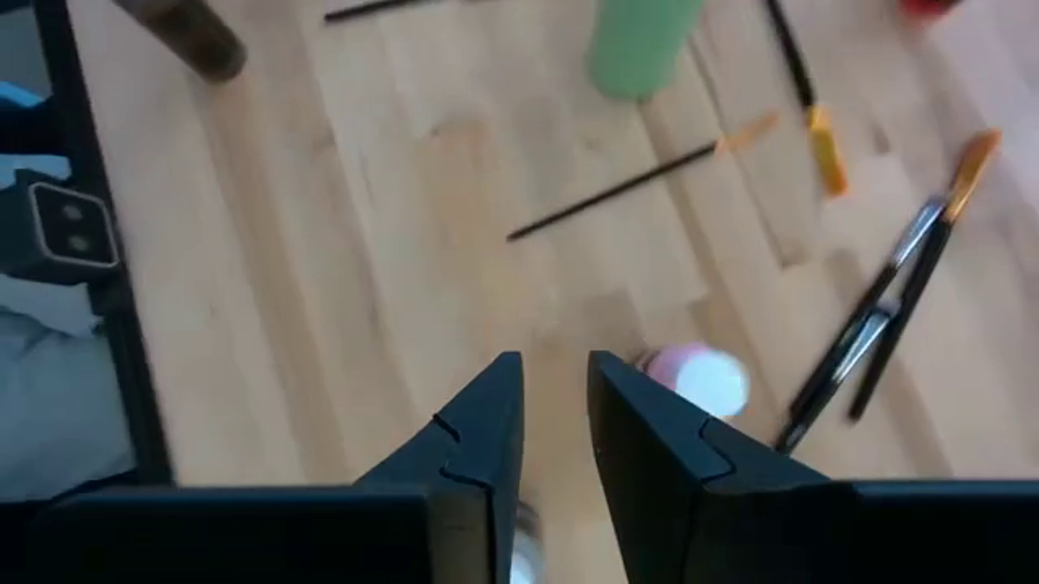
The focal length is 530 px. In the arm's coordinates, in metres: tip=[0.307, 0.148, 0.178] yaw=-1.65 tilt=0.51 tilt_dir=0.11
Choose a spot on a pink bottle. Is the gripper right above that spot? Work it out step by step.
Pink bottle: pixel (703, 378)
Where the gripper would land: (570, 366)
Gap right in the picture ~ 0.048 m
Gap up in the picture ~ -0.003 m
Picture right, in the arm's axes = (cos(yaw), sin(yaw)) = (cos(-1.65), sin(-1.65)) = (-0.079, -0.997)
Picture up, in the arm's axes = (-sin(yaw), cos(yaw)) = (0.997, -0.079)
Move = gap right * picture right + gap up * picture up = 0.048 * (-0.079, -0.997) + (-0.003) * (0.997, -0.079) = (-0.007, -0.048) m
Goal = tip + move = (0.307, 0.148) + (-0.007, -0.048) = (0.300, 0.100) m
Length of the move = sqrt((-0.007)**2 + (-0.048)**2) = 0.049 m
Lined up (within 0.02 m)? 0.049 >= 0.02, so no
